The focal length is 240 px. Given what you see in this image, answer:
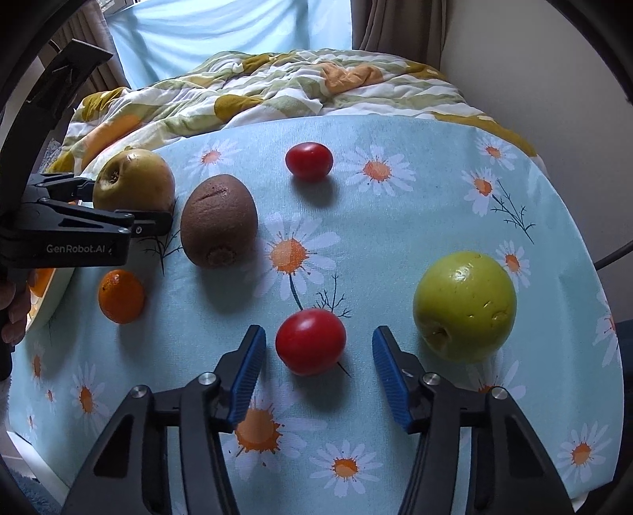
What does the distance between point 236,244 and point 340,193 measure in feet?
0.269

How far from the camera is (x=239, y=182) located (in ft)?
0.462

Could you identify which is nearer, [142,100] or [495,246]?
[495,246]

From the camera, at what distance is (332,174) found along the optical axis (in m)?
0.173

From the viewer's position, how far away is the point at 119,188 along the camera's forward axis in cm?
11.6

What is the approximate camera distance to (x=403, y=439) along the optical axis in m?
0.100

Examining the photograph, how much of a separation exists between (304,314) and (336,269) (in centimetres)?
4.4

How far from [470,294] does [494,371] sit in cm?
7.5

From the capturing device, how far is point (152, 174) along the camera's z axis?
0.430 ft

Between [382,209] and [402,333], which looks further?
[382,209]

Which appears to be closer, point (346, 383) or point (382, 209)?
point (346, 383)

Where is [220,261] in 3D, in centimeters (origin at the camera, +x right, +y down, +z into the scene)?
(-5.3, -0.5, 12.7)

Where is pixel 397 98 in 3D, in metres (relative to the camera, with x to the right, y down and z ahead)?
(0.233, -0.497, 0.547)

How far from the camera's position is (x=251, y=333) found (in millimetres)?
105

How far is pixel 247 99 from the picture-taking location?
488 mm

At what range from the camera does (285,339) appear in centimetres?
10.1

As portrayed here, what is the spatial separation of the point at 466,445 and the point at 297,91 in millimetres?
669

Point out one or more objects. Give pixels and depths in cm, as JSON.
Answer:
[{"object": "daisy-print bench", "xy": [396, 131], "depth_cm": 19.7}, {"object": "kiwi", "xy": [220, 220], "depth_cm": 12.0}, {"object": "red tomato", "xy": [311, 341], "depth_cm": 9.9}]
